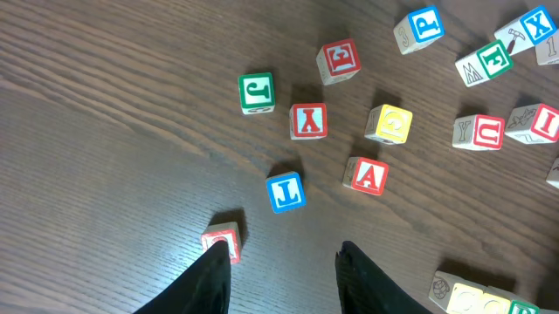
Question: Give the horizontal offset in the image from the fingertips to the yellow block at pixel <395, 119>. No need to be exact.
Answer: Estimate: 105 millimetres right.

Question: Aligning with the green-lettered block at pixel <255, 83>. Lateral correction? Vertical correction? No need to be exact.
Answer: The offset is 23 millimetres left and 21 millimetres up.

Question: Find how much the turtle drawing at pixel <441, 288> is above or below the end effector axis, per the wrist camera. No need to be exact.
Answer: Looks like 167 millimetres down.

Question: sideways move needed to align with the turtle drawing at pixel <441, 288>? No need to be exact.
Answer: Just about 159 millimetres right.

